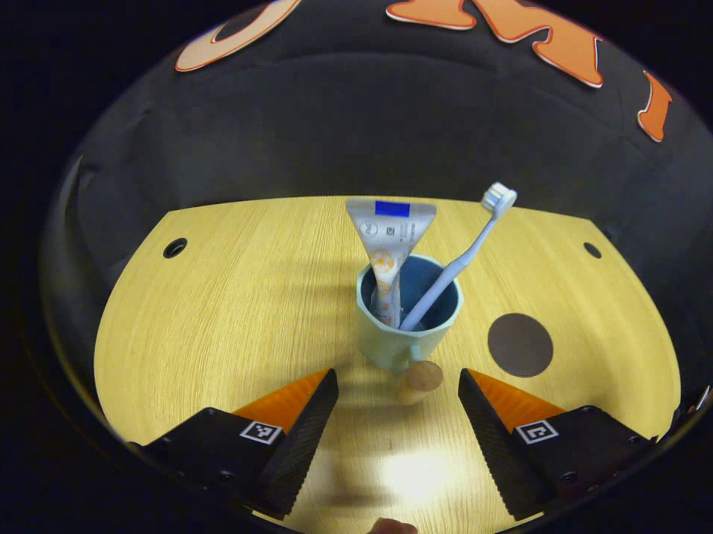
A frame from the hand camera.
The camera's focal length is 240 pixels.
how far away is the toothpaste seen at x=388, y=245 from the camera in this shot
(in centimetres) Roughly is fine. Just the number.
14

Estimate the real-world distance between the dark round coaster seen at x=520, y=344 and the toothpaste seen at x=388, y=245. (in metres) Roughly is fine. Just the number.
0.25

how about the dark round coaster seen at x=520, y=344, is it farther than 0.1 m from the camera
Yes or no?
yes

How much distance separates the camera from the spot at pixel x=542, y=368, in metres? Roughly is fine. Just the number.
0.21

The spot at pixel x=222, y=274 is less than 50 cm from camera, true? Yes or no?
yes

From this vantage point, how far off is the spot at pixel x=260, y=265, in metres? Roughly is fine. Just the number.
0.35

